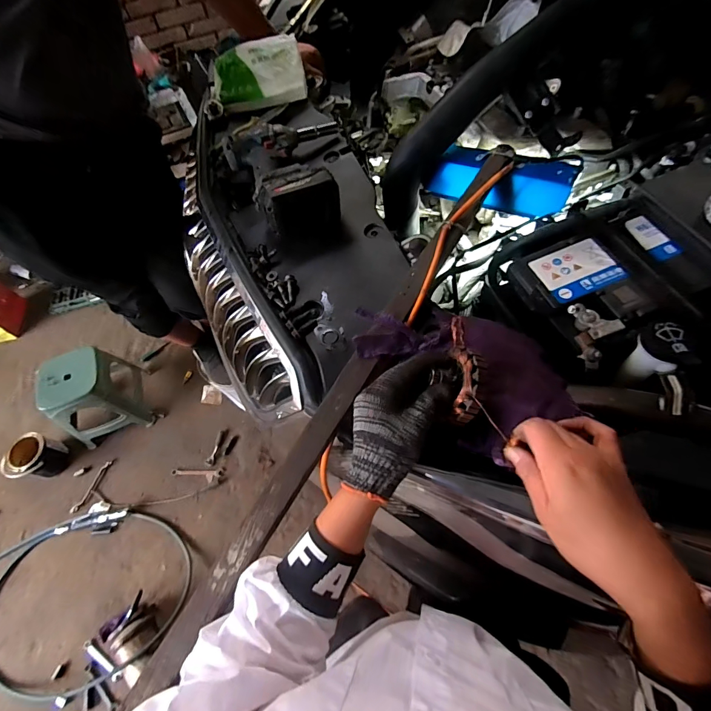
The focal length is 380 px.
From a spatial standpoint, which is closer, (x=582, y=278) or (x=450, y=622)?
(x=450, y=622)

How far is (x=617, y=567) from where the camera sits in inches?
9.95

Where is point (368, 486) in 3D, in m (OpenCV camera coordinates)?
(0.012, 0.119, 0.348)

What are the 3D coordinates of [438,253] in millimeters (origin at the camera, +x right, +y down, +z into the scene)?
(113, -139, 522)

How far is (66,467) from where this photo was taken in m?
1.611

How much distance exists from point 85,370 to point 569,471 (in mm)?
1740

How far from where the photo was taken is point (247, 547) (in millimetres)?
400

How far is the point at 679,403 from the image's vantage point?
0.391 metres

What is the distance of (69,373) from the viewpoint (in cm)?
150.0

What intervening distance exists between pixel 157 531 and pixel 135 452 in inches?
14.63

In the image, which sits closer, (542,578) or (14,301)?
(542,578)

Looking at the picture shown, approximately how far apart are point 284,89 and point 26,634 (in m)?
1.886

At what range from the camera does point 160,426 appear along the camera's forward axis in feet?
5.619

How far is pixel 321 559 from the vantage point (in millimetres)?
345

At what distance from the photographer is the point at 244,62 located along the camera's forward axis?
0.747 metres

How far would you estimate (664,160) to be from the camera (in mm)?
627

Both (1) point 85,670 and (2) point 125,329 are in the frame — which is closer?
(1) point 85,670

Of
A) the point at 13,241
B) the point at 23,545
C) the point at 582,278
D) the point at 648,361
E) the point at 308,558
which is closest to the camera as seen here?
the point at 308,558

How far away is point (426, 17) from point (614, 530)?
1420mm

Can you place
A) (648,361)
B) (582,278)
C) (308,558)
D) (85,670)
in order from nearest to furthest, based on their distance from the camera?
(308,558) < (648,361) < (582,278) < (85,670)

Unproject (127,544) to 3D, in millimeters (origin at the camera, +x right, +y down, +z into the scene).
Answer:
(-872, 721, 1461)

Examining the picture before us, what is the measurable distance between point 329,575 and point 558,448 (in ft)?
0.744

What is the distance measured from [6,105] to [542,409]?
33.46 inches
